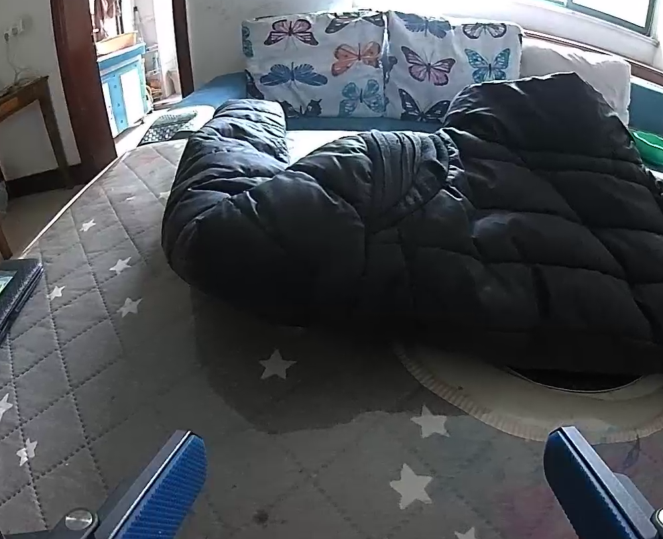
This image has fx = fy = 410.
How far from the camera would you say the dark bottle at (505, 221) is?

I'd need a view that shows the dark bottle, and this one doesn't.

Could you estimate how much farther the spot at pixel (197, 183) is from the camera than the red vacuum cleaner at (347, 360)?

I can't see the red vacuum cleaner here.

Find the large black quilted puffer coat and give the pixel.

(493, 237)

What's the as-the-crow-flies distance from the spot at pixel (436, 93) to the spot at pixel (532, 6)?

~156.9 centimetres

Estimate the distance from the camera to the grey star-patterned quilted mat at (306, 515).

~20.7 centimetres

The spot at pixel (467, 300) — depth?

~25.2 centimetres

